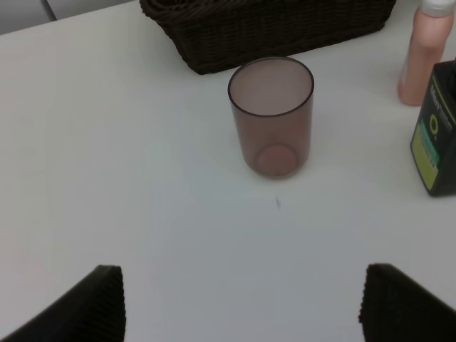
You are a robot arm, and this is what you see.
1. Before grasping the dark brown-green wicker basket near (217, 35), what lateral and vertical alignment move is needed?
Left by 0.6 inches / up by 1.3 inches.
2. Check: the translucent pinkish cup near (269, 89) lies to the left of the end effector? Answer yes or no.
No.
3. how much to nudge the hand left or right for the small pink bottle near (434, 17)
Right by 6.4 inches.
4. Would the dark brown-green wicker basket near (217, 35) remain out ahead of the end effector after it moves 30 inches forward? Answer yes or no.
No.
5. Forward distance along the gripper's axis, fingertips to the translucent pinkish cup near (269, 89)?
Approximately 10.6 inches.
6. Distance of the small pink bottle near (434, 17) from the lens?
Approximately 13.9 inches.
